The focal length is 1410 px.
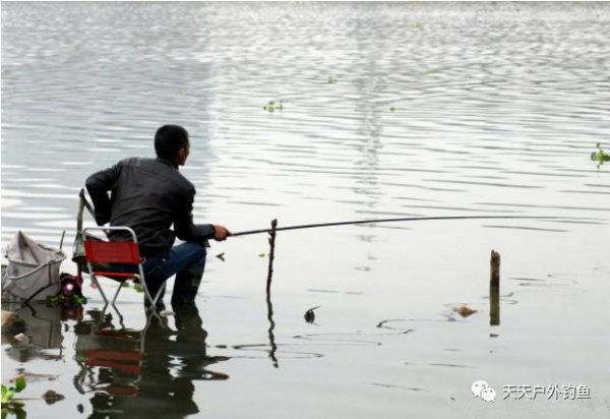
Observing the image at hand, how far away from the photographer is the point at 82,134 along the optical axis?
23.8m

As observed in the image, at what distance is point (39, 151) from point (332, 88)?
43.3ft

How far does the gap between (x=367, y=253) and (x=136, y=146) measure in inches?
355

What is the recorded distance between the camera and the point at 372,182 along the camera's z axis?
1858 cm

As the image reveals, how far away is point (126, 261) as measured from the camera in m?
10.2

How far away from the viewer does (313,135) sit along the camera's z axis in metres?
23.9

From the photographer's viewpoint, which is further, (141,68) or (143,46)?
(143,46)

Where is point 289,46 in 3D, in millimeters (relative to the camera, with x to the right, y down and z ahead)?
(-613, -6345, 55000)

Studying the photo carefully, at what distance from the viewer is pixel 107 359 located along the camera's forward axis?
9.72 m

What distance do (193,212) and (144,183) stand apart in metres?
5.47

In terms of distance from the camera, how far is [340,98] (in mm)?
31266

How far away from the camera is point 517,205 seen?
1661 centimetres

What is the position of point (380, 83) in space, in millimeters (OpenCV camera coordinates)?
(1919, -3182, 35844)

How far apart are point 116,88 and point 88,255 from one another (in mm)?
23410

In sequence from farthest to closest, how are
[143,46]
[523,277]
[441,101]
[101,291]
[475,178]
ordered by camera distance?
[143,46] → [441,101] → [475,178] → [523,277] → [101,291]

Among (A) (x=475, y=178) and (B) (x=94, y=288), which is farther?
(A) (x=475, y=178)

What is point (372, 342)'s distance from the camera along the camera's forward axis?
33.7ft

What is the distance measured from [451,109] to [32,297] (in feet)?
59.9

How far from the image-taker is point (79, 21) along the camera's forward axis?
255ft

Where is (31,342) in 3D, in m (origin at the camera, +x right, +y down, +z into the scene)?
(-1.96, 0.95, 10.14)

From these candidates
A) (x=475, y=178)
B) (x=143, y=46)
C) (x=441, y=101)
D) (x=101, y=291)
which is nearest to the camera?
(x=101, y=291)

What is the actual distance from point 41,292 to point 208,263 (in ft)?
7.80

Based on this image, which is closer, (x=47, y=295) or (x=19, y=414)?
(x=19, y=414)
